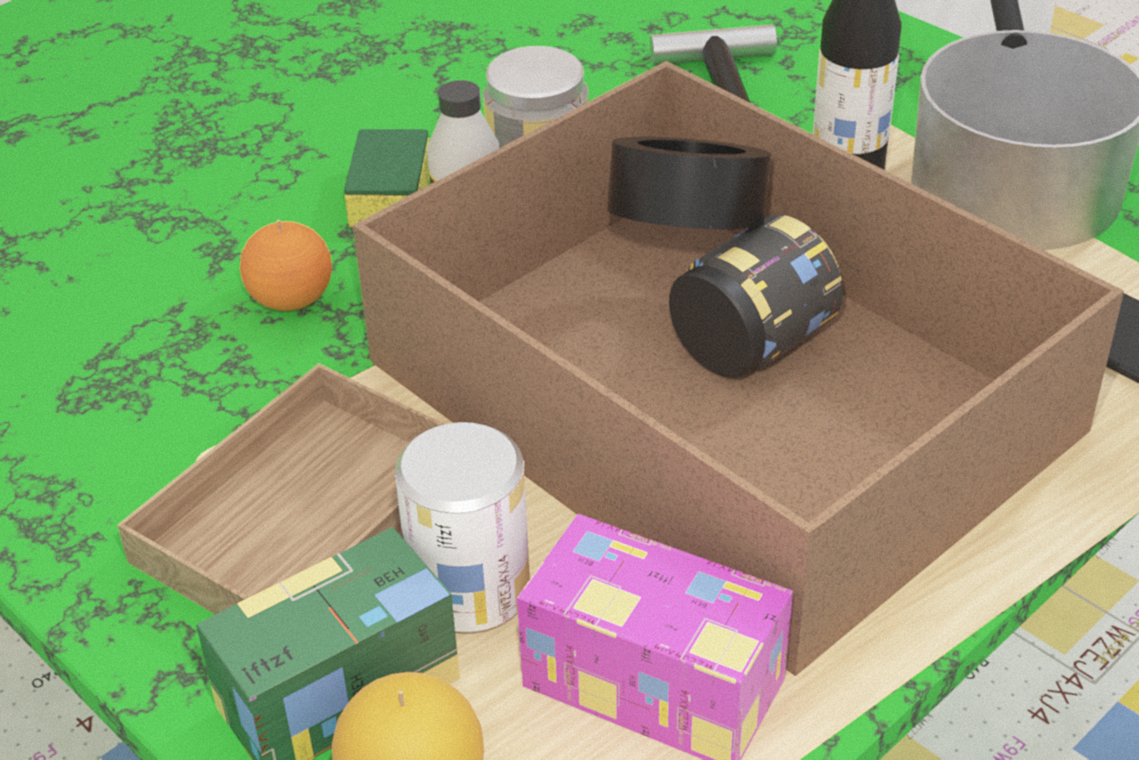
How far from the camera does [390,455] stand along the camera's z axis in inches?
44.69

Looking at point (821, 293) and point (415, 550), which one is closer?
point (415, 550)

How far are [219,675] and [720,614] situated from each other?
27.7 centimetres

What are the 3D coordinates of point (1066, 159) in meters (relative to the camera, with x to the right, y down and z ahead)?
(0.363, -0.161, 1.239)

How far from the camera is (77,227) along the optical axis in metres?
1.348

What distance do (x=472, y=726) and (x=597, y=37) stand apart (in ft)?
2.717

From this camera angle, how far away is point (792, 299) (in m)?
1.147

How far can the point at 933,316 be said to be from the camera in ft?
3.915

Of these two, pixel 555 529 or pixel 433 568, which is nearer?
pixel 433 568

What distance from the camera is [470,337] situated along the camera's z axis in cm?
108.8

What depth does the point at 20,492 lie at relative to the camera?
1.121 metres

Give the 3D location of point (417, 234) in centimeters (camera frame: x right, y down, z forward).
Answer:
(-10.5, -10.1, 117.6)

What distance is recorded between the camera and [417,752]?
87.2 cm

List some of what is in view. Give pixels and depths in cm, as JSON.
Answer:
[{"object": "can", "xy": [467, 518], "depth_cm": 95.2}]

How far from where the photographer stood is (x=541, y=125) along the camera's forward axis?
4.135 feet

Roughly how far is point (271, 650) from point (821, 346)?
48.1cm

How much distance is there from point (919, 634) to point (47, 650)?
1.721 ft
